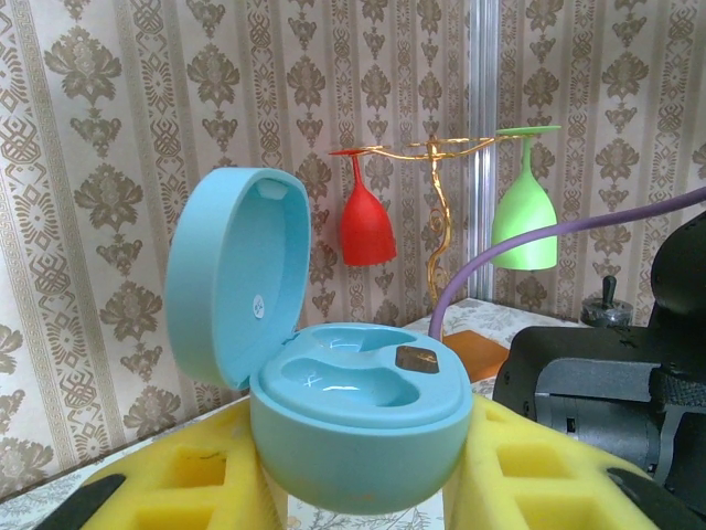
What depth would a depth sensor at the camera report for the light blue charging case near (353, 425)?
6.0cm
The lid near (237, 276) and the spot at (284, 49): distance?
60.0cm
Depth reading at the spot at (517, 28)?
81.6cm
How far off is the lid near (237, 276) from whoever took this picture?
8.2cm
How far from the camera would you say the spot at (446, 260) is?
91.6cm
The spot at (353, 136): less than 120cm from camera? Return a boolean.
True
camera to the spot at (649, 298) distance pls
74.3cm
Distance, the spot at (446, 260) to the light blue charging case near (353, 425)?
87.7cm
